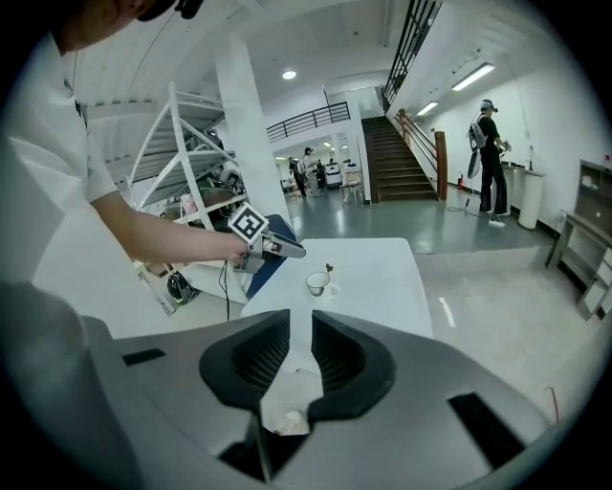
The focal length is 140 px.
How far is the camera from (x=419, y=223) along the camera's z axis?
5.334 ft

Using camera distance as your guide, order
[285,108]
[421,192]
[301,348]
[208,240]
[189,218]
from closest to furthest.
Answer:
[208,240]
[301,348]
[189,218]
[421,192]
[285,108]

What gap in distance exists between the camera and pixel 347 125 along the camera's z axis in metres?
4.962

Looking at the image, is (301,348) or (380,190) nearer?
(301,348)

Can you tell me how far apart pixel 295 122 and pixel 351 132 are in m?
3.540

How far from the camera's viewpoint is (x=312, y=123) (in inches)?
217.61

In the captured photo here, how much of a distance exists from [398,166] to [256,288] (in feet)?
13.121

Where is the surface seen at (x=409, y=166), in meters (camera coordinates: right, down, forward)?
(2.550, -1.876, 2.846)

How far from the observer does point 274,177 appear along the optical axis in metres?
1.270

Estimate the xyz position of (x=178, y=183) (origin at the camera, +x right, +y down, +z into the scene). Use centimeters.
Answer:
(-155.4, -72.5, 135.2)

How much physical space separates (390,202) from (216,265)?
3.037 m

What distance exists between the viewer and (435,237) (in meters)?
1.268

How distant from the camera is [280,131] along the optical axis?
621.7 centimetres

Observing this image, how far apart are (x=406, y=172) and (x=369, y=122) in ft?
12.256

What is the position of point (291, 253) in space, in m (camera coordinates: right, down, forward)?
(-0.036, 0.027, 0.360)

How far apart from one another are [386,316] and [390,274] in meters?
0.200

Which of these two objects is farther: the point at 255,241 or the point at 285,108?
the point at 285,108

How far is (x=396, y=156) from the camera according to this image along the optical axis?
10.268ft

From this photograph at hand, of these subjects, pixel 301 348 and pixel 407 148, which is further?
pixel 407 148

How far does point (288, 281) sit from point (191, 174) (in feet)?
3.144

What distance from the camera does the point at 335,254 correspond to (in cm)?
74.6

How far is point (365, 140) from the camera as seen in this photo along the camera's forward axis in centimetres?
219.9

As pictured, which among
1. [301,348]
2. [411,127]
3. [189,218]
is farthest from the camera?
[411,127]
